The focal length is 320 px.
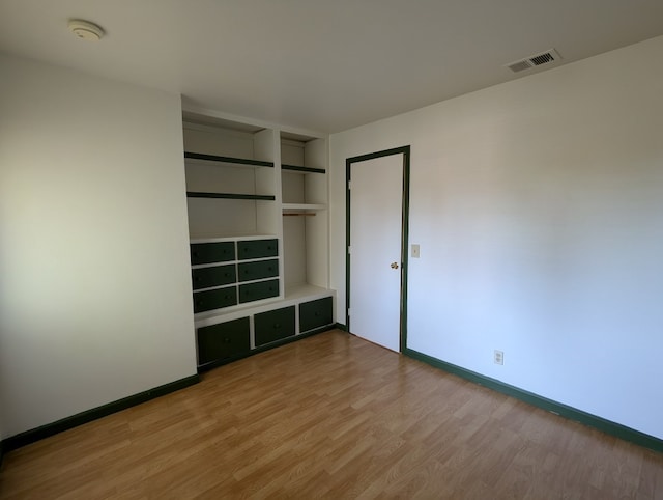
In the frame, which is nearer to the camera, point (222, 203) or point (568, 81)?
point (568, 81)

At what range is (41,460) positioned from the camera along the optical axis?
79.3 inches

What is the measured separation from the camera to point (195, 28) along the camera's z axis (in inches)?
67.8

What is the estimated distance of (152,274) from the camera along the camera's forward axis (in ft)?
8.46

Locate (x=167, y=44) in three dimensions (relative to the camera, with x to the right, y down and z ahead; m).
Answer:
(-0.96, -1.20, 1.87)

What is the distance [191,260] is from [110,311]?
75cm

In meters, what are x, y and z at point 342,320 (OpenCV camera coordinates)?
(0.14, 0.90, 4.14)

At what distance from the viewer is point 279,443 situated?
2123mm

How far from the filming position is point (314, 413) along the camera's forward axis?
2441 millimetres

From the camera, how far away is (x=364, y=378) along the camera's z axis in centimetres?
296

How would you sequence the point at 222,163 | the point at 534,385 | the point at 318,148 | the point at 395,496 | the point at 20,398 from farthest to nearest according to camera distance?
the point at 318,148, the point at 222,163, the point at 534,385, the point at 20,398, the point at 395,496

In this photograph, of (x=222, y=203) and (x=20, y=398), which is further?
(x=222, y=203)

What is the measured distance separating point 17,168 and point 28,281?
2.35 ft

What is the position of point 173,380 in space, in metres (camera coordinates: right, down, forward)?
(-1.36, 1.12, 2.76)

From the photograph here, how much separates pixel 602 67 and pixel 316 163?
2.87 m

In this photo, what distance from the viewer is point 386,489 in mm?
1766

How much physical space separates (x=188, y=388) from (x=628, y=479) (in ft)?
10.2

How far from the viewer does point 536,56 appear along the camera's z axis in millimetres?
2068

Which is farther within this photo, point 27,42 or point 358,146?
point 358,146

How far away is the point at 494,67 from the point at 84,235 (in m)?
3.10

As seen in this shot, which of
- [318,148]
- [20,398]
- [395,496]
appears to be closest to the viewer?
[395,496]

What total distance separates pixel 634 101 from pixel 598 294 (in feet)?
4.01

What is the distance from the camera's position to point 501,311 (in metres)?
2.64
